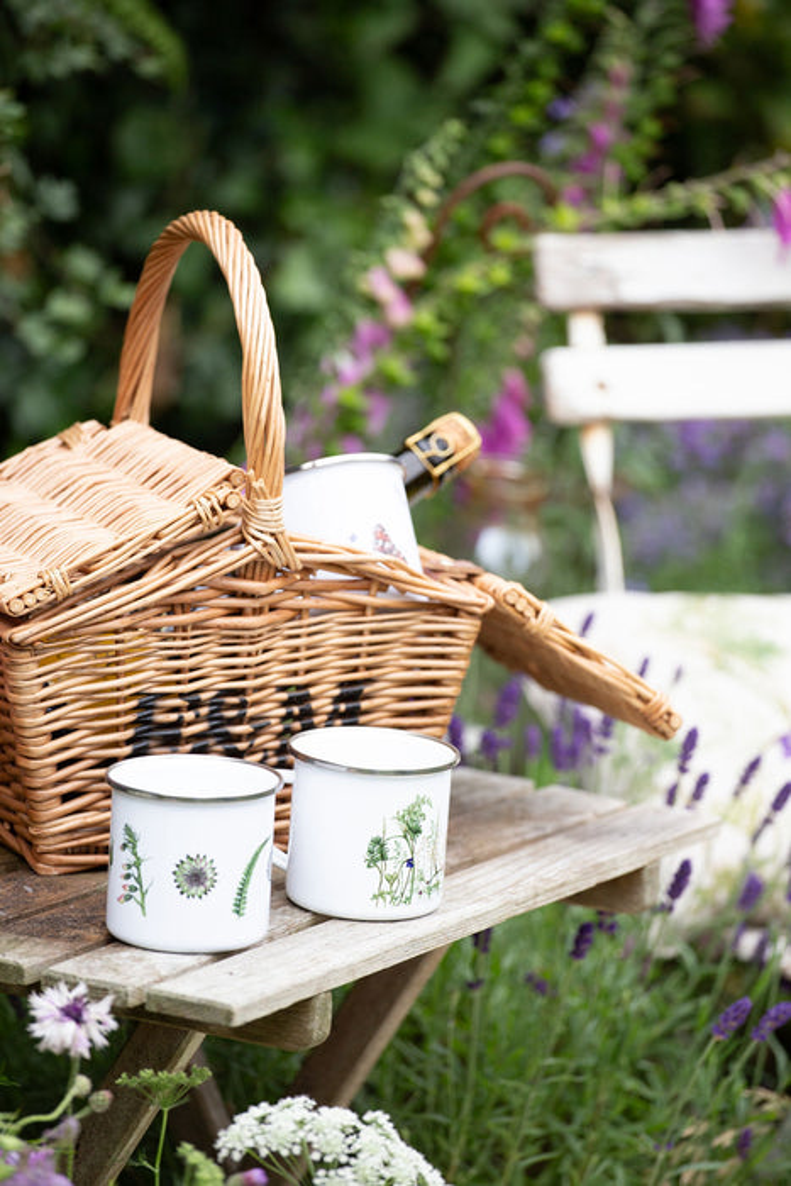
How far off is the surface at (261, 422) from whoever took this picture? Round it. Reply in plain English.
Depth: 110 centimetres.

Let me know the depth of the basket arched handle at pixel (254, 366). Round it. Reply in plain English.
About 110 centimetres from the camera.

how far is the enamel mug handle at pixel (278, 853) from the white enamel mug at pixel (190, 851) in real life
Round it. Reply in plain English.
Best guess: 13 centimetres.

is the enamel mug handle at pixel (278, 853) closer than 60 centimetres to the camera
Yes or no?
No

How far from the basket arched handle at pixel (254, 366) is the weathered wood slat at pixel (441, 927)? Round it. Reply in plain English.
That's roughly 30 centimetres.

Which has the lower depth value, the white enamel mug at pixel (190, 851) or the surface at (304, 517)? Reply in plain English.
It looks like the white enamel mug at pixel (190, 851) is nearer.

